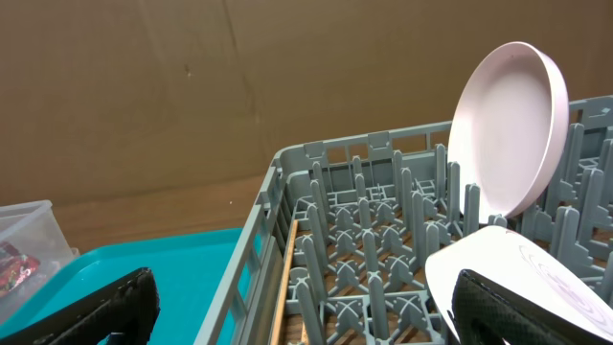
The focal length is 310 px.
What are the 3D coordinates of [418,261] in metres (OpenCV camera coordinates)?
(0.121, 0.095, 0.328)

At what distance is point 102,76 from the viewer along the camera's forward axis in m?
0.582

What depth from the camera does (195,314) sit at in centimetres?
33.4

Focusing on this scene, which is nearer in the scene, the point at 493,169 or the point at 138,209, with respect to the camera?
the point at 493,169

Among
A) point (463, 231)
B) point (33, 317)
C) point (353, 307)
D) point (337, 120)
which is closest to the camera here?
point (353, 307)

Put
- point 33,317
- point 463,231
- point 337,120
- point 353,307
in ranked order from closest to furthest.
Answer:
point 353,307 < point 463,231 < point 33,317 < point 337,120

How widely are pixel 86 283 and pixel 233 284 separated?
12.68 inches

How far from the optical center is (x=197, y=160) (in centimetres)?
64.7

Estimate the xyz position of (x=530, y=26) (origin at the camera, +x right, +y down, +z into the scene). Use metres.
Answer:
(0.377, -0.241, 0.512)

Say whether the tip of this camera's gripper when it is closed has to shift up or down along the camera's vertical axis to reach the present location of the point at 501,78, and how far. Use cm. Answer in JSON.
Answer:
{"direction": "up", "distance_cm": 13.5}

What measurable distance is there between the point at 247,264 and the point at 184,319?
0.121 metres

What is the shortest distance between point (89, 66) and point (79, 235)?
1.027 ft

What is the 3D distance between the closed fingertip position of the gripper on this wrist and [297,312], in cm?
23.8

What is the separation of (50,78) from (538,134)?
0.778 metres

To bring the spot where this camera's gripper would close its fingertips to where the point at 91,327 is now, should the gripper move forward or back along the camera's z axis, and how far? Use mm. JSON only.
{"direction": "back", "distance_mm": 27}

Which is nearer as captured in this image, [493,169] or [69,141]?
[493,169]

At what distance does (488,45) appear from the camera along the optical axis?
0.527 m

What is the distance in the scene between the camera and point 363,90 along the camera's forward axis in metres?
0.570

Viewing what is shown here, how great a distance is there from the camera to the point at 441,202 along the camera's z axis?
41.1 centimetres

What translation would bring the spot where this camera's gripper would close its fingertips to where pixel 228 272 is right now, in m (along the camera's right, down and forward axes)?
(-0.057, 0.042, 0.141)

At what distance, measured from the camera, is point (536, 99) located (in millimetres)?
280

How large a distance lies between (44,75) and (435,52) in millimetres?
726

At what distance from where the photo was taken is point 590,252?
300 millimetres

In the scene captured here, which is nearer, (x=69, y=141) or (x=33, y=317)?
(x=33, y=317)

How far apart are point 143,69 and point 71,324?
0.610m

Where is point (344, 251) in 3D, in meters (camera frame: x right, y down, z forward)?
(0.048, 0.094, 0.364)

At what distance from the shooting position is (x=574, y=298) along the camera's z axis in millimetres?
148
